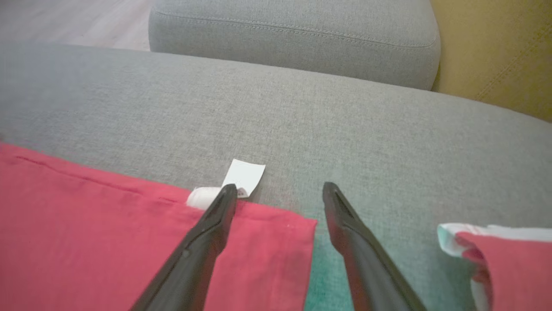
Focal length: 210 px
which of point <362, 102> and point <101, 207> does the camera see from farther away

point <362, 102>

Distance of point <105, 236> from the lens? Give it in mm.

121 mm

Do you think point <283, 56> or point <368, 209> is closer to the camera?

point <368, 209>

I want to know how far point <192, 174> is from the camera. Give it in mm.

151 mm

Can you tell how far point <493, 70> is from the camera? Give it in mm.

290 mm

